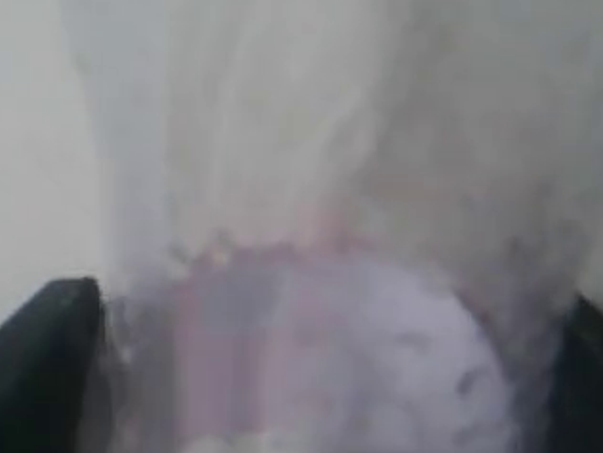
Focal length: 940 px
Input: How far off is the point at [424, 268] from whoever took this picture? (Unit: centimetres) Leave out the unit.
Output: 13.4
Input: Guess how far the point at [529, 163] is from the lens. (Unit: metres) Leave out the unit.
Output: 0.122
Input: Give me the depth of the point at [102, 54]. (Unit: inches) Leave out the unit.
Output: 6.0
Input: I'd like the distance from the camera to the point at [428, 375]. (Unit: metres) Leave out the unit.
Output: 0.120
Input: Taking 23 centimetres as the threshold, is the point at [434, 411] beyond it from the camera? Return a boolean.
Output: False
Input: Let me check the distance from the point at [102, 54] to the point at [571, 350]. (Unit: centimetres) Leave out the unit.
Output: 8.9
